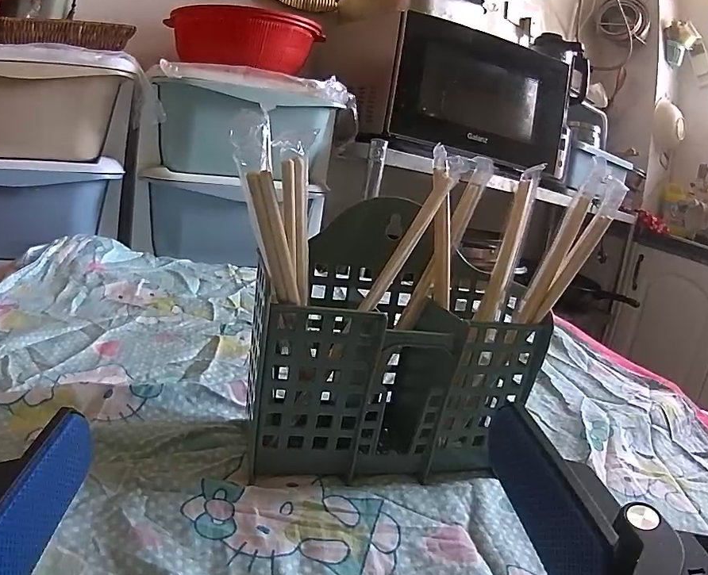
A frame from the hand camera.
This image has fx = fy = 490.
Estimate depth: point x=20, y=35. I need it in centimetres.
54.7cm
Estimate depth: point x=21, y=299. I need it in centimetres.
41.4cm
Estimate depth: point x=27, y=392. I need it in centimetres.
26.4cm
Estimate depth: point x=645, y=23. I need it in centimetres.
152.4cm
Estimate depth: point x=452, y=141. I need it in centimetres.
90.5cm
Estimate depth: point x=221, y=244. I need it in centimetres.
79.2cm
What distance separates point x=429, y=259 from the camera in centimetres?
32.5cm
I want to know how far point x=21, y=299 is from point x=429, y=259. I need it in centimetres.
39.6cm
